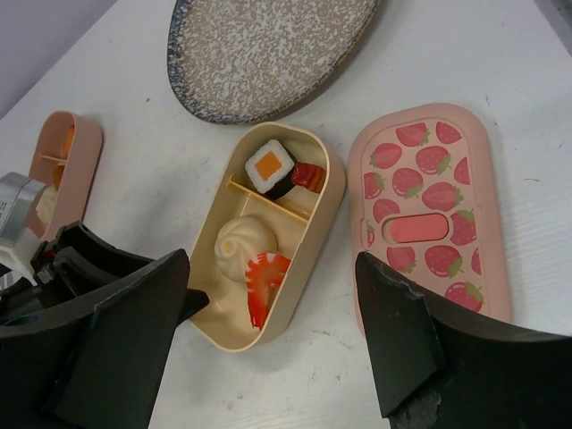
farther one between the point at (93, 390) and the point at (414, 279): The point at (414, 279)
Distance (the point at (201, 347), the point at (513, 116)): 0.332 metres
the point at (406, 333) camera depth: 0.088 metres
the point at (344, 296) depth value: 0.282 metres
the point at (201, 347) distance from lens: 0.349 metres
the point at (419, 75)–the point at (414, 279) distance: 0.162 metres
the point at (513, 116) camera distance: 0.240 metres
